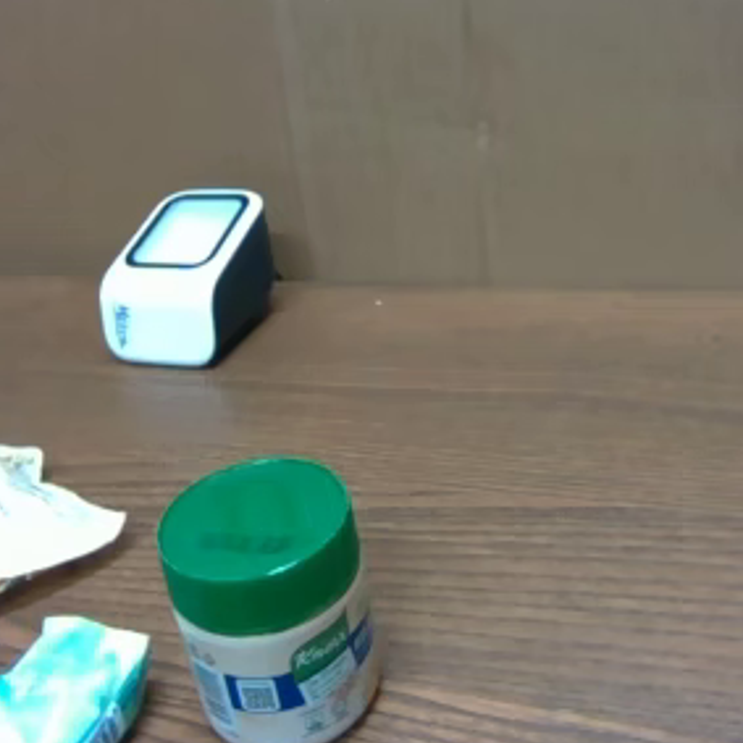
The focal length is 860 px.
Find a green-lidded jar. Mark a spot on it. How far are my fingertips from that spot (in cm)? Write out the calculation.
Where the fingertips would meet: pixel (421, 637), depth ≈ 9.5 cm
Green-lidded jar: pixel (258, 539), depth ≈ 27.5 cm
Ahead = object depth - fingertip depth = 27.5 - 9.5 = 18.0 cm
Right of the fingertips ≈ -5.3 cm
Down from the fingertips ≈ 3.5 cm
Straight-line distance = √(ahead² + right² + down²) = √(18.0² + (-5.3)² + 3.5²) = 19.1 cm
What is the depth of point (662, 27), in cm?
54.0
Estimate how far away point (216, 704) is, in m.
0.290
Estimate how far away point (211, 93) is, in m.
0.658
